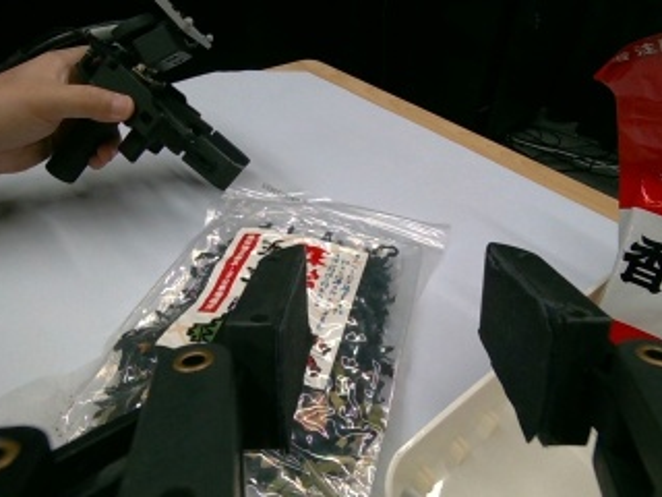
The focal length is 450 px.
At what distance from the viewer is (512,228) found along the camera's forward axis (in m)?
0.39

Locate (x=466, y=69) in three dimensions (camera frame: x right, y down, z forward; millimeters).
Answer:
(480, -632, 1557)

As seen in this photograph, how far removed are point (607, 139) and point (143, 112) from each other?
213.8 centimetres

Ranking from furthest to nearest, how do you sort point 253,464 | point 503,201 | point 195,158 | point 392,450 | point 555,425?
point 503,201 → point 195,158 → point 392,450 → point 253,464 → point 555,425

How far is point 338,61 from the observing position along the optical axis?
1644 mm

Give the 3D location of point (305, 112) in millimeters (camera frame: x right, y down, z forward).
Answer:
(-30, -164, 547)

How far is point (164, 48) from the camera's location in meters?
0.35

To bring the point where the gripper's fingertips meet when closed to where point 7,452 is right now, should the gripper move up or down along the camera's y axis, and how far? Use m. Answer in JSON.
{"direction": "down", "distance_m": 0.018}

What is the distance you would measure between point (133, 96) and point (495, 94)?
1.54 metres

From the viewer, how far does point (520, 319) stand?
0.08m

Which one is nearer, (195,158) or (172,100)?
(195,158)

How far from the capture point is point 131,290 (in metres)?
0.32

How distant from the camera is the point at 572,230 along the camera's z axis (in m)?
0.39

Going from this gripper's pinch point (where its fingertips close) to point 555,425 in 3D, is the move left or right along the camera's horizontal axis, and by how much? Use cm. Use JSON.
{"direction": "right", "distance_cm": 2.2}

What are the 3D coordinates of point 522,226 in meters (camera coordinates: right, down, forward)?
(0.171, -0.019, 0.391)

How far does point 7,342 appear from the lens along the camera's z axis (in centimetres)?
28.9

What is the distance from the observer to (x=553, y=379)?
0.231 feet

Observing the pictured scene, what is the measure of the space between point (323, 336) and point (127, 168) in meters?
0.29

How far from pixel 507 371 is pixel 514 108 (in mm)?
1940

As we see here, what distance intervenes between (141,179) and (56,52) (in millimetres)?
126

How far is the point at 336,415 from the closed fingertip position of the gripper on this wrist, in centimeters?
14.5

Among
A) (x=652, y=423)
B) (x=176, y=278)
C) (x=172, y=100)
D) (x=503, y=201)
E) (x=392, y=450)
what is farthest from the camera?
(x=503, y=201)

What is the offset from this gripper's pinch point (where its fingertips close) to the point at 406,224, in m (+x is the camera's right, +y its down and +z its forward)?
(0.049, -0.027, 0.268)

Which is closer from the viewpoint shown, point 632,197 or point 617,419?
point 617,419

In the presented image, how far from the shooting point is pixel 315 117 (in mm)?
539

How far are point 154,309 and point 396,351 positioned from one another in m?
0.15
